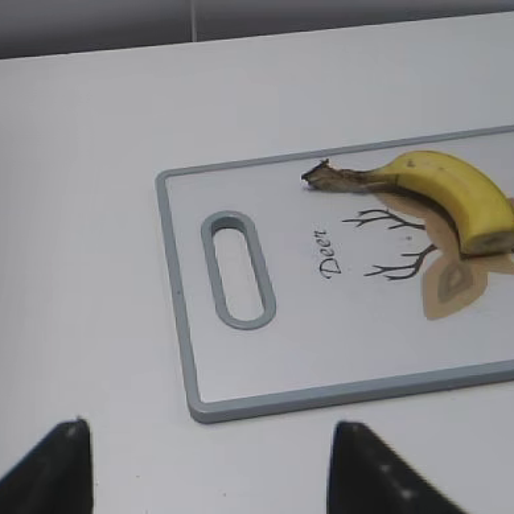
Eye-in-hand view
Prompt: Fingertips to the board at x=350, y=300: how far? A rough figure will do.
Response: It's 32 cm.

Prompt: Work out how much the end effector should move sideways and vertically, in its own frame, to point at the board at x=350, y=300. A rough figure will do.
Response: To line the gripper up with the board at x=350, y=300 in its own frame, it should move 10 cm to the right and 8 cm down.

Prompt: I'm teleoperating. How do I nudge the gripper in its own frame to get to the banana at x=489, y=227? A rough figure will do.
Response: Move the gripper 19 cm to the right, 4 cm down and 32 cm forward.

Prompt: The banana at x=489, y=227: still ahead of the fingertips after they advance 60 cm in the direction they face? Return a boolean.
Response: False

